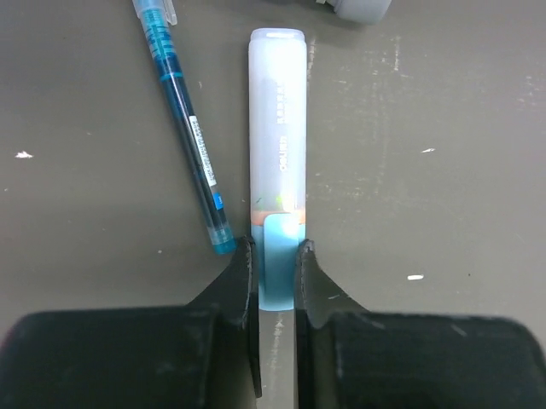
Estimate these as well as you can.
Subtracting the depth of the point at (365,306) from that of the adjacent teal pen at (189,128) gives 2.3 in.
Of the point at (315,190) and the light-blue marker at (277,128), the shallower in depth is the light-blue marker at (277,128).
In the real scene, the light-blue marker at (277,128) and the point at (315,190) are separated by 1.4 in, point to point.
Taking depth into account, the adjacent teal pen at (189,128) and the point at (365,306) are 3.9 in apart.
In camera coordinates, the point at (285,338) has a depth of 6.4 in.
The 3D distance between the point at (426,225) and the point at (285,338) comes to 3.5 in.
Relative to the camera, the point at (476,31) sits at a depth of 5.8 in.
